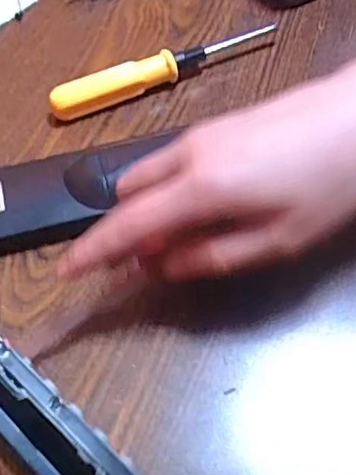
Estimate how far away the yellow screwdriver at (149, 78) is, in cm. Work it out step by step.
Edge pixels: (49, 107), (277, 28)
True size parallel to the image plane ≈ 15.6 cm
Apparent size = √((277 − 49)² + (107 − 28)²) = 241 px
Focal length ≈ 560 px
Distance = focal length × true size / apparent size = 560 × 15.6 / 241 = 36.2 cm
